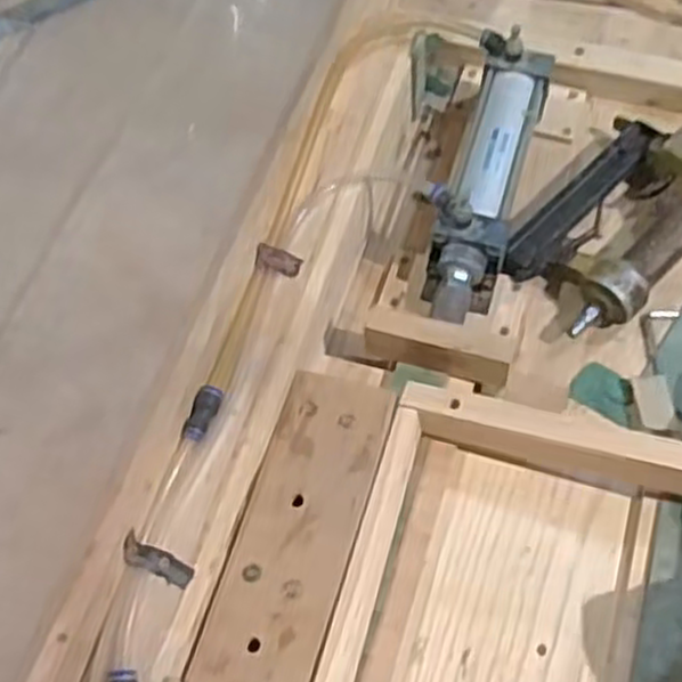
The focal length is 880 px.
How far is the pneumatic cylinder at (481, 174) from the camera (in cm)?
76.6
